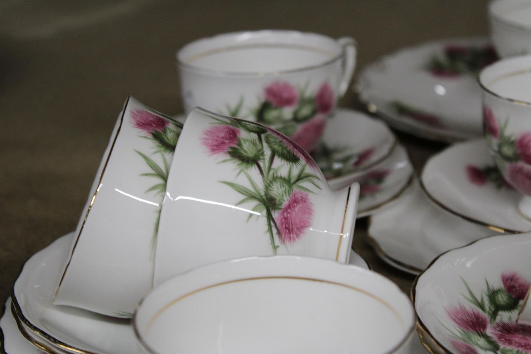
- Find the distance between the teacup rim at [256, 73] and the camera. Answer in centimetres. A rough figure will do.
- 46 centimetres
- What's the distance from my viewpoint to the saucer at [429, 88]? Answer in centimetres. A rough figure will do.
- 58 centimetres
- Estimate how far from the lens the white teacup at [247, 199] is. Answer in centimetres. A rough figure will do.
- 33 centimetres
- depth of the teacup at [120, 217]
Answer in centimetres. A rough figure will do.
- 33 centimetres
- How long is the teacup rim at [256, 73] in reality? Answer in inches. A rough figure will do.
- 3 inches
